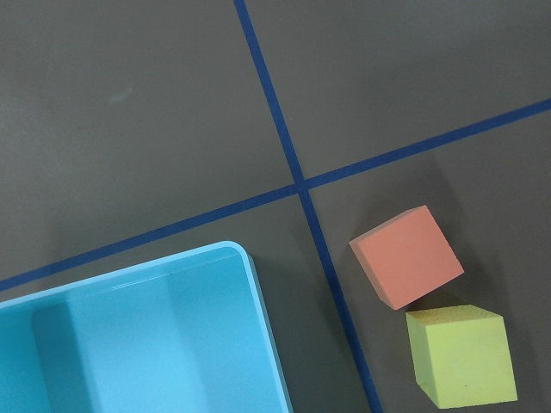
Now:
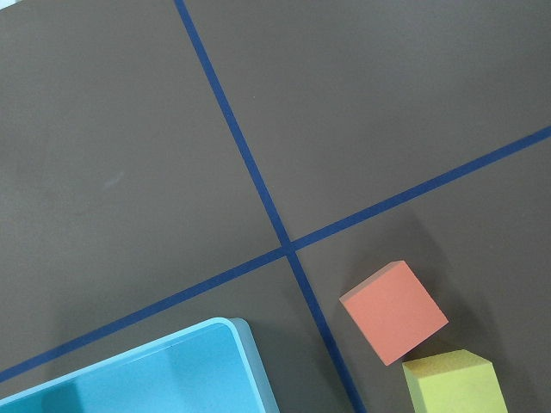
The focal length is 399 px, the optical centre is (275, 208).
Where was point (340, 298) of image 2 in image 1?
[350, 242]
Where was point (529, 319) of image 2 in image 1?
[540, 281]
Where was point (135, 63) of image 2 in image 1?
out of view
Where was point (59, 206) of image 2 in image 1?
[61, 118]
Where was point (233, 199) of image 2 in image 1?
[248, 128]
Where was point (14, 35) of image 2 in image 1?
out of view
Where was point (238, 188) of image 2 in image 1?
[254, 117]
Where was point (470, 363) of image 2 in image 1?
[479, 316]
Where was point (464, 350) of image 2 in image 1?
[470, 305]
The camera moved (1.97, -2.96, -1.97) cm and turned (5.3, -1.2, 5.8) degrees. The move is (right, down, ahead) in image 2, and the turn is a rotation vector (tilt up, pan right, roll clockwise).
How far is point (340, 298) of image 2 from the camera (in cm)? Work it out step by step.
Same point in image 1: (350, 242)
Lens distortion: small
With the camera's turn undone = (350, 242) rotated by (-5.3, 1.2, -5.8) degrees = (365, 271)
Parallax in y = 271 - 298 = -27 px
Pixels from centre = 271 - 208 = 63 px
Depth = (focal length * move down - pixels from centre * move ahead) / parallax = (399 * (-2.96) - 63 * (-1.97)) / (-27) = (-1181.04 - (-124.11)) / (-27) = -1056.93 / (-27) = 39.1 cm
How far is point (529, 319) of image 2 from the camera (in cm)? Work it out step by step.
Same point in image 1: (540, 281)
Lens distortion: small
With the camera's turn undone = (540, 281) rotated by (-5.3, 1.2, -5.8) degrees = (565, 292)
Parallax in x = 565 - 529 = 36 px
Pixels from centre = 565 - 275 = 290 px
Depth = (focal length * move right - pixels from centre * move ahead) / parallax = (399 * 1.97 - 290 * (-1.97)) / 36 = (786.03 - (-571.3)) / 36 = 1357.33 / 36 = 37.7 cm
